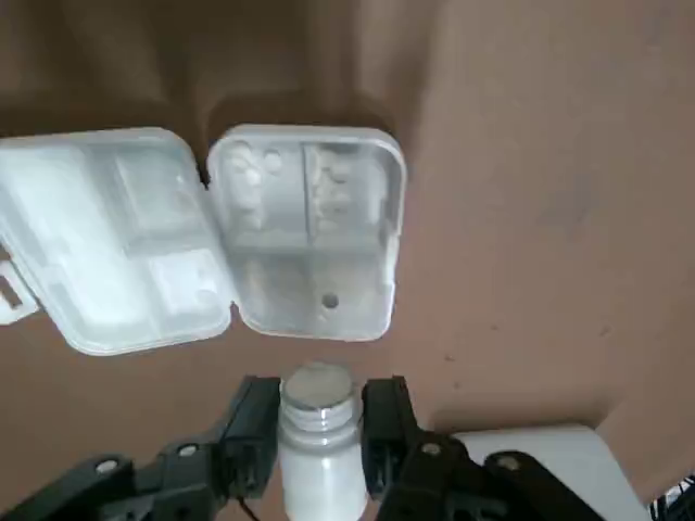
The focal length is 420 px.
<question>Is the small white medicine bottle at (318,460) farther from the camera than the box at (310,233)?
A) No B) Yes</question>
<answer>A</answer>
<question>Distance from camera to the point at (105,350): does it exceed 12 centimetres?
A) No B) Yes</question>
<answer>B</answer>
